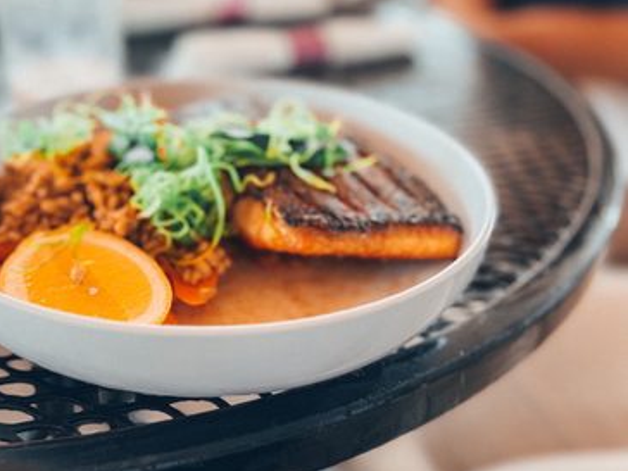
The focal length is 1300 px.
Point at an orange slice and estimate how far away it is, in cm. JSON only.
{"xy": [87, 276], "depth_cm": 50.2}
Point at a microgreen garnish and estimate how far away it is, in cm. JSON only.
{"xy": [192, 157], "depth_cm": 55.9}
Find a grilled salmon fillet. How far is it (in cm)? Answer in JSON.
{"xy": [351, 216], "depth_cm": 53.6}
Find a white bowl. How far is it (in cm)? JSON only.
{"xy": [219, 345], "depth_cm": 45.1}
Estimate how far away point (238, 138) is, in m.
0.562
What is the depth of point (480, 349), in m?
0.511
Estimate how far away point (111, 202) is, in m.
0.545
